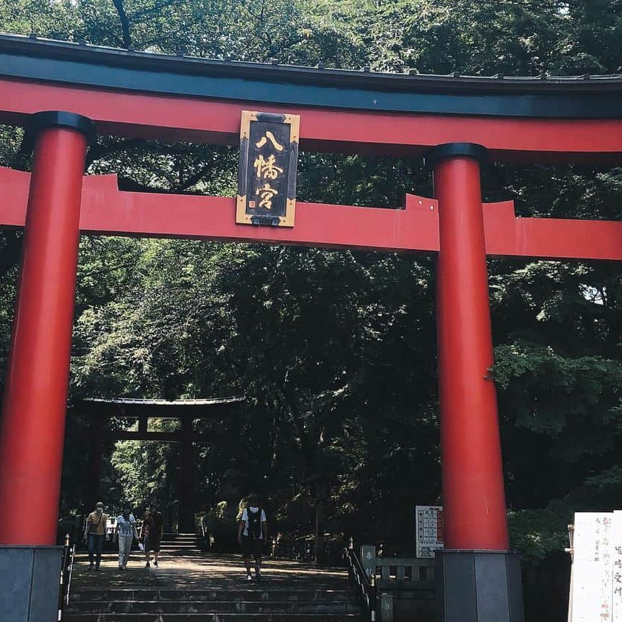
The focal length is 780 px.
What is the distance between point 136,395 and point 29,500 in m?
19.2

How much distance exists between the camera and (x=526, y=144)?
9.76 m

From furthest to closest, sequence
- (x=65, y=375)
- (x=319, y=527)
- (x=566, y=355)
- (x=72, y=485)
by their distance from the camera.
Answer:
(x=72, y=485), (x=319, y=527), (x=566, y=355), (x=65, y=375)

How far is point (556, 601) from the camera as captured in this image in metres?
12.3

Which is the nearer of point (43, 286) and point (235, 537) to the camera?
point (43, 286)

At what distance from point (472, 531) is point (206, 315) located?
33.6 ft

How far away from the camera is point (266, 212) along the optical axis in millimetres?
8964

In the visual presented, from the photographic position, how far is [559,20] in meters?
13.3

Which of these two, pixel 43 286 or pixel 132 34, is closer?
pixel 43 286

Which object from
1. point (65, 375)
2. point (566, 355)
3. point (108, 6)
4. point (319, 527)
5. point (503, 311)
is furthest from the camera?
point (319, 527)

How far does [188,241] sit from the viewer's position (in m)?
17.6

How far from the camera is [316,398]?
17.7 m

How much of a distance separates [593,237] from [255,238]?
4092 mm

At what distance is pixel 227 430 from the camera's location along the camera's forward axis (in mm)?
24791

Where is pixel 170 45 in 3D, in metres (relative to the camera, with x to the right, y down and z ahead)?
(-2.55, -4.80, 14.23)

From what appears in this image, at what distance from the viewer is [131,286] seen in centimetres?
2115

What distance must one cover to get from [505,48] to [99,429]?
17523 millimetres

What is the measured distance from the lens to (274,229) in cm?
902

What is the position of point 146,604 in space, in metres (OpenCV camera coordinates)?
(-2.55, 4.54, 11.78)

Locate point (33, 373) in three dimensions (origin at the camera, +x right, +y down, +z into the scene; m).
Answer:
(-2.89, 0.65, 8.00)

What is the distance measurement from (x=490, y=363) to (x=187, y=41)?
8.83m

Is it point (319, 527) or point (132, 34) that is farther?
point (319, 527)

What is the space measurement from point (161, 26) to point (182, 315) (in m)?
6.15
